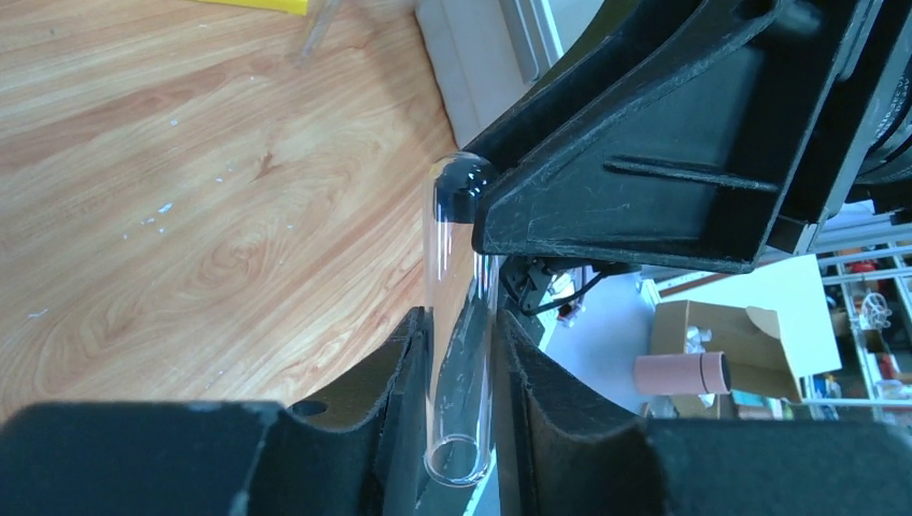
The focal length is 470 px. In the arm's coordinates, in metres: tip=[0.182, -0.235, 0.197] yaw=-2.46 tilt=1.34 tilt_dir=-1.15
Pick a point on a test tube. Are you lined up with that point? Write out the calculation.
Test tube: at (460, 271)
Where the gripper would land if it went straight down: (212, 362)
Gap right in the picture ≈ -0.024 m, ignoring height (the point only appears right of the landing spot because of the viewpoint)
Gap up in the picture ≈ 0.005 m
Picture right, in the arm's axes = (cos(yaw), sin(yaw)) = (cos(-2.46), sin(-2.46)) = (-0.777, -0.630)
Picture up, in the arm's axes = (-sin(yaw), cos(yaw)) = (0.630, -0.777)
Move = gap right × picture right + gap up × picture up = -0.024 × (-0.777, -0.630) + 0.005 × (0.630, -0.777) = (0.022, 0.011) m
New position = tip + move = (0.182, -0.235) + (0.022, 0.011) = (0.204, -0.224) m
Distance to move = √(0.022² + 0.011²) = 0.025 m
Lined up (within 0.02 m)? 0.025 ≥ 0.02, so no
